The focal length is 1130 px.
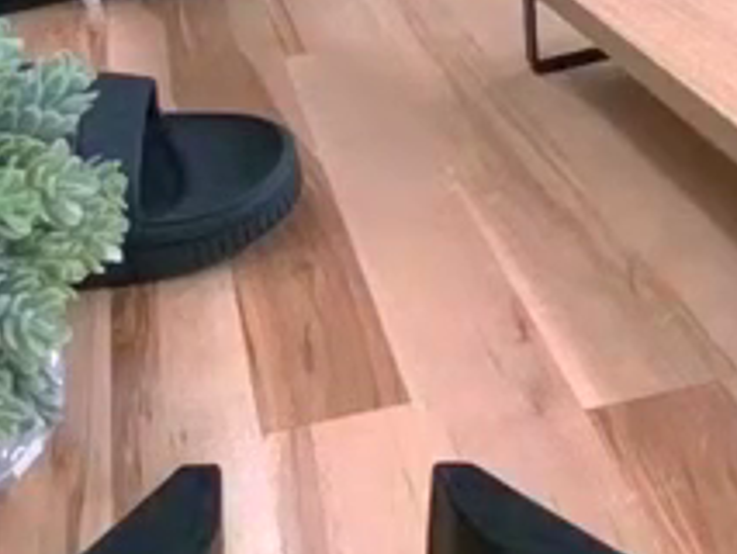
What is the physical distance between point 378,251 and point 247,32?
243 millimetres

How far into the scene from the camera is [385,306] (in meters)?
0.367

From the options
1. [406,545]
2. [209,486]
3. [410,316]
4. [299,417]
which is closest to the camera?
[209,486]

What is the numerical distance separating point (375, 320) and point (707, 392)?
0.102m

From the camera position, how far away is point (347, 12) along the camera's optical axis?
59.6 centimetres

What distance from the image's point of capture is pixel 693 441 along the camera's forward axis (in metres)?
0.300

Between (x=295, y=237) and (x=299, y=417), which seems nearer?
(x=299, y=417)

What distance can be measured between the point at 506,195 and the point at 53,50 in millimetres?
321

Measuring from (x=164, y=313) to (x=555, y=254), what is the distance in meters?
0.132

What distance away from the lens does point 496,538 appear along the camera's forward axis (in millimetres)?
88

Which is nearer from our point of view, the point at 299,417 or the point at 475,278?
the point at 299,417

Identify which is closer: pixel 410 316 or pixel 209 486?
pixel 209 486

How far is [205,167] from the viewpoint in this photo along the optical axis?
416mm

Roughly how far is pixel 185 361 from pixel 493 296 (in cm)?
10.0

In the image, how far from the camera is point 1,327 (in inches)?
9.38

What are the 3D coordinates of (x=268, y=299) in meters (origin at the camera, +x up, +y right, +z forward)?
(-0.008, -0.035, 0.378)

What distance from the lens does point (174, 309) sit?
0.380 meters

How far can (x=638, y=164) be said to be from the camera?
42.0 cm

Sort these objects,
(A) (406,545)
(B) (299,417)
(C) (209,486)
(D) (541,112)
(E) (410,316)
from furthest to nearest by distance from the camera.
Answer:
1. (D) (541,112)
2. (E) (410,316)
3. (B) (299,417)
4. (A) (406,545)
5. (C) (209,486)

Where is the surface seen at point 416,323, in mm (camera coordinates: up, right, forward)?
(-15, 14, 356)

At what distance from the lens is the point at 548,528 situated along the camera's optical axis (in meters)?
0.091

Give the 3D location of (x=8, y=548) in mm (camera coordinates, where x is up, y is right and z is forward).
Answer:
(-74, -98, 293)

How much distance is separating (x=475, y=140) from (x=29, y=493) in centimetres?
23.0
